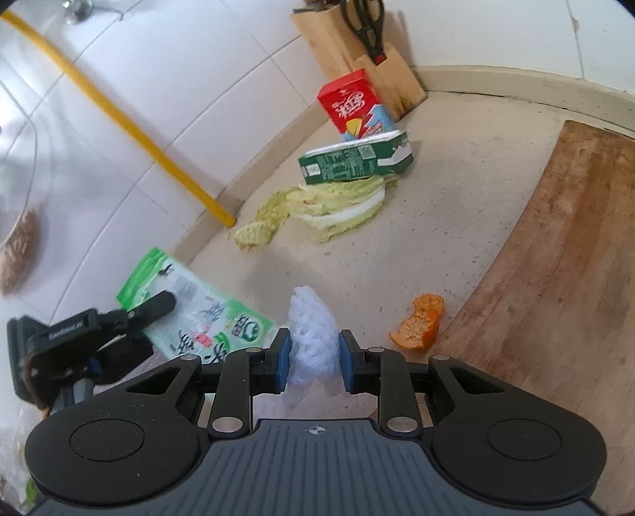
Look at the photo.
Q1. Is the red carton at column 353, row 105 in front of the orange peel at column 419, row 324, as seen from the camera?
A1. No.

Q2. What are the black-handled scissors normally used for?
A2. They are used for cutting things such as food or packaging.

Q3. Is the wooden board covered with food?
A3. No, it's bare.

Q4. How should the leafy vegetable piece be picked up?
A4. Grip it gently by the thick pale stem so the leaf doesn't tear.

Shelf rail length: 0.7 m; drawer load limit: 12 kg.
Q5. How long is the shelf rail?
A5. 0.7 m

